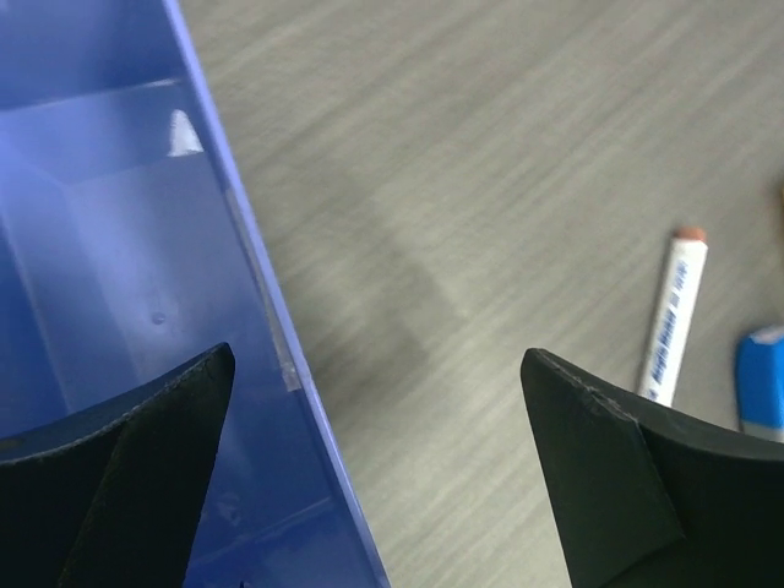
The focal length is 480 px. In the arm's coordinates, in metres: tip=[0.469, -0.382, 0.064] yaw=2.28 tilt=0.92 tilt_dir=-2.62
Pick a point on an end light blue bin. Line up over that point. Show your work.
End light blue bin: at (135, 263)
Spot straight below the gripper: (358, 345)
Offset right in the picture: about -0.079 m
Offset up in the picture: about 0.029 m
Picture right, in the arm's axes = (cos(yaw), sin(yaw)) = (cos(2.28), sin(2.28)) = (-0.651, 0.759)
Picture up, in the arm's axes = (-sin(yaw), cos(yaw)) = (-0.759, -0.651)
Move = offset right * picture right + offset up * picture up = -0.079 * (-0.651, 0.759) + 0.029 * (-0.759, -0.651) = (0.029, -0.079) m
Goal = tip + move = (0.469, -0.382) + (0.029, -0.079) = (0.498, -0.461) m
Distance to move = sqrt(0.029^2 + (-0.079)^2) = 0.084 m
Lined up before the move (within 0.02 m)? 0.084 >= 0.02, so no
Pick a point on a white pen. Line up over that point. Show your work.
White pen: at (690, 248)
Spot straight below the gripper: (358, 345)
Offset right in the picture: about 0.151 m
Offset up in the picture: about 0.041 m
Picture right, in the arm's axes = (cos(yaw), sin(yaw)) = (cos(2.28), sin(2.28)) = (-0.651, 0.759)
Picture up, in the arm's axes = (-sin(yaw), cos(yaw)) = (-0.759, -0.651)
Move = offset right * picture right + offset up * picture up = 0.151 * (-0.651, 0.759) + 0.041 * (-0.759, -0.651) = (-0.129, 0.088) m
Goal = tip + move = (0.469, -0.382) + (-0.129, 0.088) = (0.340, -0.294) m
Distance to move = sqrt((-0.129)^2 + 0.088^2) = 0.156 m
Lined up before the move (within 0.02 m)? 0.156 >= 0.02, so no
